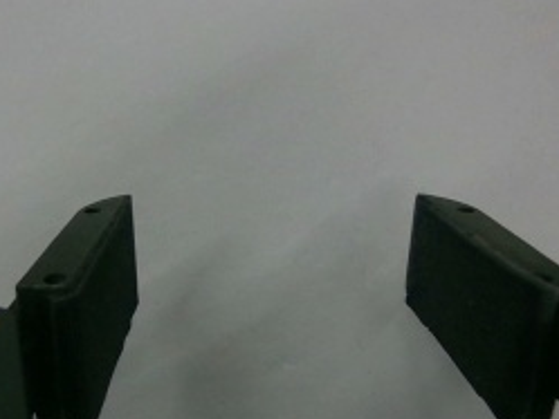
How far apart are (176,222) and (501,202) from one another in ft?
0.283

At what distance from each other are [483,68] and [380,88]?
31 mm

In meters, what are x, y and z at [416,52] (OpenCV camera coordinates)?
(0.042, -0.048, 0.153)

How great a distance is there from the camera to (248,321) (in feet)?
0.400

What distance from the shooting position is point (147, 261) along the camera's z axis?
0.128 m

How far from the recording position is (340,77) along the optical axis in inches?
5.89

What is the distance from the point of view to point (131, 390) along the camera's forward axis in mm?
116

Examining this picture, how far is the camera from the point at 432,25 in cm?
15.7

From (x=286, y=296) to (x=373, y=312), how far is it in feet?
0.071

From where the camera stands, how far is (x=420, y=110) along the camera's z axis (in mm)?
144

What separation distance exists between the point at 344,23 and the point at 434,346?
0.332 ft

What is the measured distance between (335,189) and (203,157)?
0.127 ft

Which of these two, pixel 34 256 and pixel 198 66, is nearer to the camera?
pixel 34 256

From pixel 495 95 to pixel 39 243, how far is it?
13.7 centimetres

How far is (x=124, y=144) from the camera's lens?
0.142 meters

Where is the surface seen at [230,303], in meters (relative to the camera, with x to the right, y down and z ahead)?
(-0.013, 0.024, 0.123)

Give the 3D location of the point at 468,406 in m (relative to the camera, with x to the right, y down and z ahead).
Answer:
(0.042, 0.044, 0.114)

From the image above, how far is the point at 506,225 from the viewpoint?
131 millimetres

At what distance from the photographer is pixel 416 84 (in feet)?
0.486

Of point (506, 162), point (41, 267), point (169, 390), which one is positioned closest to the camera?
point (41, 267)

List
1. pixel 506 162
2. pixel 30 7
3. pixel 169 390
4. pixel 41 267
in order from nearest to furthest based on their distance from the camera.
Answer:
pixel 41 267
pixel 169 390
pixel 506 162
pixel 30 7

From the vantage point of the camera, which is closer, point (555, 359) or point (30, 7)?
point (555, 359)
